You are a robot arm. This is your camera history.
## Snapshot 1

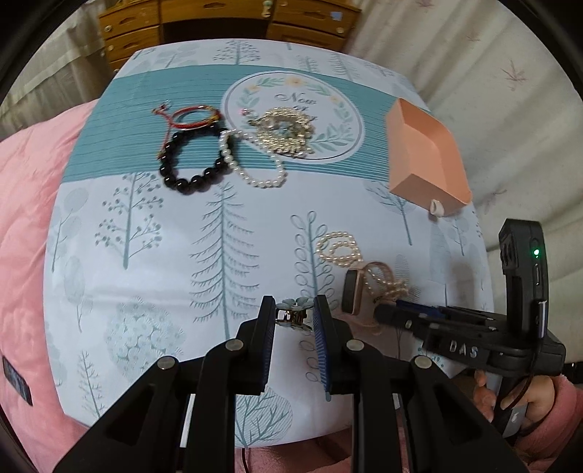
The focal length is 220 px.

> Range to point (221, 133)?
215 mm
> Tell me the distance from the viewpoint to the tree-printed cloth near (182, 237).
194 mm
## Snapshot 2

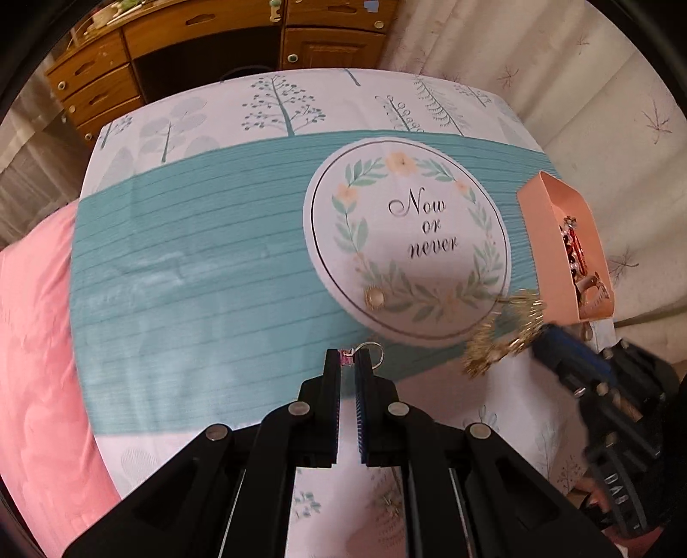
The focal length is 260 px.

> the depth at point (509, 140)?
293 mm
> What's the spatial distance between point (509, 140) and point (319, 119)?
289 mm
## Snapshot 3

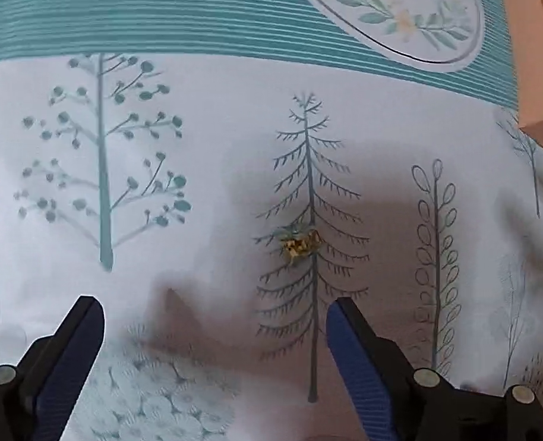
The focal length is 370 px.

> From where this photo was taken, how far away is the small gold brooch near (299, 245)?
182 mm
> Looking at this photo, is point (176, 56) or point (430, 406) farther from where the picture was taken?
point (176, 56)
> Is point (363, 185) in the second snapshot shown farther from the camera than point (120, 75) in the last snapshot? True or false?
true
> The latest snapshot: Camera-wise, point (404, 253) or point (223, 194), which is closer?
point (223, 194)
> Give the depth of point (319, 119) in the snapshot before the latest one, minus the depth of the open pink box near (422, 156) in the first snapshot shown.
-76 mm
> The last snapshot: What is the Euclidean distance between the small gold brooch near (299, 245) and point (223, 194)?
45 mm
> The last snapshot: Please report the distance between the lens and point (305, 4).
191 mm
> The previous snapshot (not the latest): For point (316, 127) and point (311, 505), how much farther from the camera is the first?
78 mm
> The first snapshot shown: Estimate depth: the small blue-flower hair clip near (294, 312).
127 mm
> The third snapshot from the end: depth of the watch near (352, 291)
194 mm
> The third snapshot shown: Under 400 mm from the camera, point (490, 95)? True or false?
true
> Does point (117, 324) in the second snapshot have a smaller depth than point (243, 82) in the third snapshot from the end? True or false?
true
